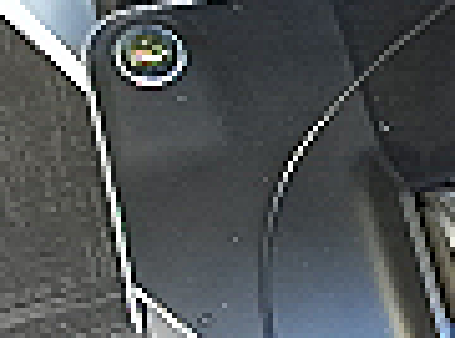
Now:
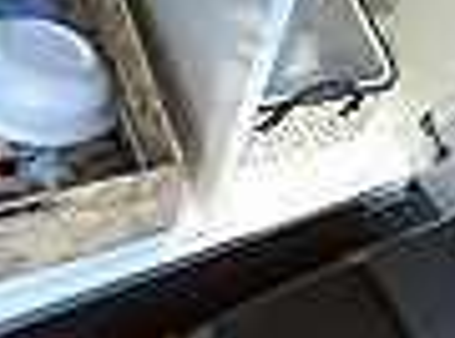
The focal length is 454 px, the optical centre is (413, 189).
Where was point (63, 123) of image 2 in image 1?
out of view
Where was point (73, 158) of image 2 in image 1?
out of view
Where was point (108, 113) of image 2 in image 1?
out of view
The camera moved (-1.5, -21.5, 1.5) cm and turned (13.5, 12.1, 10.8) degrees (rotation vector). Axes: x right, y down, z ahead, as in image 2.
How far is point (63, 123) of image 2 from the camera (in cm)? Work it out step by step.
Match in image 1: out of view, so can't triangulate
Estimated depth: about 55.0 cm
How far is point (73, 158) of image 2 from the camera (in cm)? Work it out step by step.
Match in image 1: out of view, so can't triangulate
Estimated depth: about 59.1 cm
